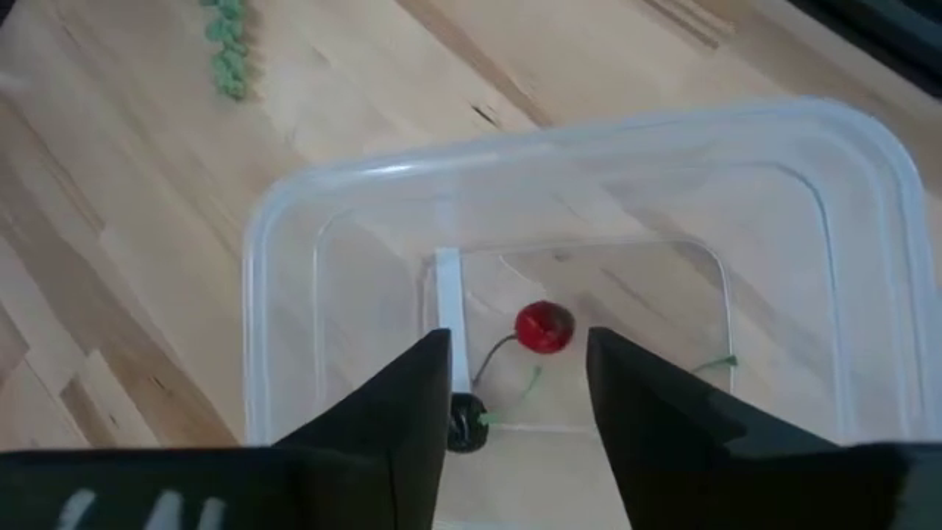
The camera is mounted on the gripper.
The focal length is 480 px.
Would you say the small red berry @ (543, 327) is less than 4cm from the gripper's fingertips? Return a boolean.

false

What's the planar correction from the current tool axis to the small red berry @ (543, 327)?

1.4cm right and 3.4cm down

